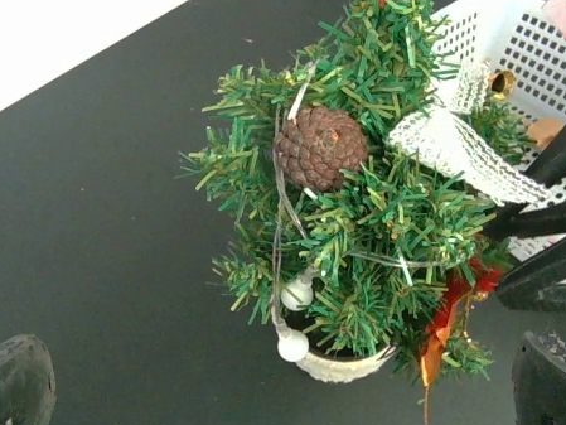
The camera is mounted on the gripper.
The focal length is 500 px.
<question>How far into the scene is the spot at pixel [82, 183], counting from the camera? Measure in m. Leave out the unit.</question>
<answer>0.529</answer>
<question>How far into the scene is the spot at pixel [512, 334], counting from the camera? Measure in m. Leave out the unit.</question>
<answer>0.421</answer>
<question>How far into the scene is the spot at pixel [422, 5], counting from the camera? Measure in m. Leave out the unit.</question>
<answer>0.193</answer>
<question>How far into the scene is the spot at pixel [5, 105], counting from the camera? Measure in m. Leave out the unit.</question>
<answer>0.603</answer>
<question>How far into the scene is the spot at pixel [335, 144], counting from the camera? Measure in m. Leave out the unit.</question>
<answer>0.203</answer>
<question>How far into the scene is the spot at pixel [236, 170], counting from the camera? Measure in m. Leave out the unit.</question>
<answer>0.223</answer>
